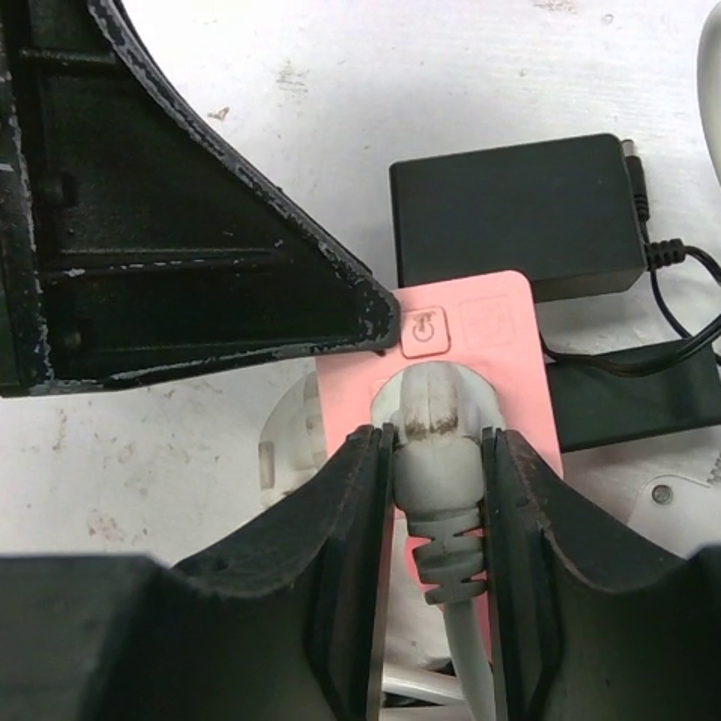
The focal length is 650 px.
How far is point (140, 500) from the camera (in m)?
0.277
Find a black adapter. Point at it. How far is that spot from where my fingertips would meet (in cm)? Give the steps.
Where the fingertips would meet: at (436, 439), depth ≈ 14.9 cm
Black adapter: at (523, 209), depth ≈ 19.1 cm
Forward = object depth - fingertip depth = 19.1 - 14.9 = 4.2 cm
Right of the fingertips ≈ 2.4 cm
Down from the fingertips ≈ -6.2 cm
Straight-line distance = sqrt(forward^2 + right^2 + down^2) = sqrt(4.2^2 + 2.4^2 + (-6.2)^2) = 7.9 cm
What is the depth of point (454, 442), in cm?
13.6
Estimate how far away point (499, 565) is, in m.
0.108
